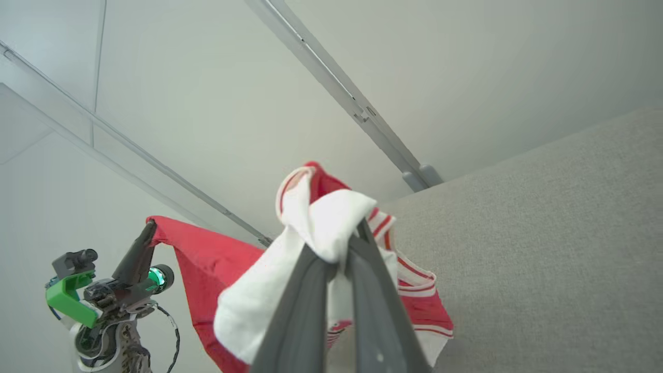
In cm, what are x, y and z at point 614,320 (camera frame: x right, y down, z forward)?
(25.5, 12.1, 21.5)

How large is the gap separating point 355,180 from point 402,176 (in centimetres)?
17.4

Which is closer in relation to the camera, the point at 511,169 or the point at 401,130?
the point at 511,169

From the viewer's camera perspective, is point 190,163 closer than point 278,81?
No

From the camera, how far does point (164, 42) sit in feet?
2.62

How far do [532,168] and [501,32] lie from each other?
32.5 centimetres

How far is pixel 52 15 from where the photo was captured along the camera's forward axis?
33.25 inches

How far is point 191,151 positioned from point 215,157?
12.5cm

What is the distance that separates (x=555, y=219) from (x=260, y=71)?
782 millimetres

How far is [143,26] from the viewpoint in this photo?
780 millimetres

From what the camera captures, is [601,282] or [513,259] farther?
[513,259]

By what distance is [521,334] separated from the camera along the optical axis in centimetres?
25.9

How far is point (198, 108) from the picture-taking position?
96.3 centimetres

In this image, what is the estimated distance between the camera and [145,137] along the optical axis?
3.923 feet

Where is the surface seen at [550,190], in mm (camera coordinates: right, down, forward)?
(297, 5, 339)

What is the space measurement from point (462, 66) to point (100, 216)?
154.7cm

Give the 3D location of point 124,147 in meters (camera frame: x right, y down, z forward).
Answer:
(-1.045, -0.195, 1.273)

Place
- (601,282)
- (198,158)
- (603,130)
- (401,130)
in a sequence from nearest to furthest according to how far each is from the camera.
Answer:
(601,282)
(603,130)
(401,130)
(198,158)

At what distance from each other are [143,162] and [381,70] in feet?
4.28

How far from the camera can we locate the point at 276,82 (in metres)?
0.78

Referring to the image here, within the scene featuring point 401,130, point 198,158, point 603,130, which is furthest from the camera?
point 198,158

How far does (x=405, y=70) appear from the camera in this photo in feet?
2.10

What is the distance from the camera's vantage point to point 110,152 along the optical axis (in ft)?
4.37
